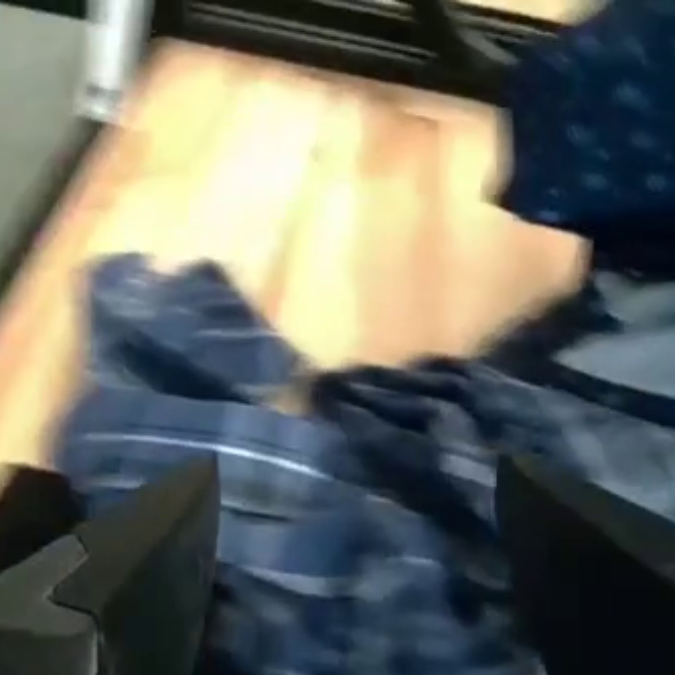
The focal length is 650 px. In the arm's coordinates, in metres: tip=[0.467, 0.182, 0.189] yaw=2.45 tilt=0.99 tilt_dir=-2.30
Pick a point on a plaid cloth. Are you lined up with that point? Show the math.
Plaid cloth: at (363, 627)
Going straight down, the gripper lands at: (310, 622)
Offset right in the picture ≈ 0.015 m
Offset up in the picture ≈ -0.002 m
Picture right, in the arm's axes = (cos(yaw), sin(yaw)) = (cos(2.45), sin(2.45)) = (-0.770, 0.638)
Picture up, in the arm's axes = (-sin(yaw), cos(yaw)) = (-0.638, -0.770)
Move = offset right · picture right + offset up · picture up = 0.015 · (-0.770, 0.638) + (-0.002) · (-0.638, -0.770) = (-0.010, 0.011) m
Target = tip + move = (0.467, 0.182) + (-0.010, 0.011) = (0.457, 0.193) m
Length of the move = √((-0.010)² + 0.011²) = 0.015 m
Lined up (within 0.02 m)? 0.015 < 0.02, so yes
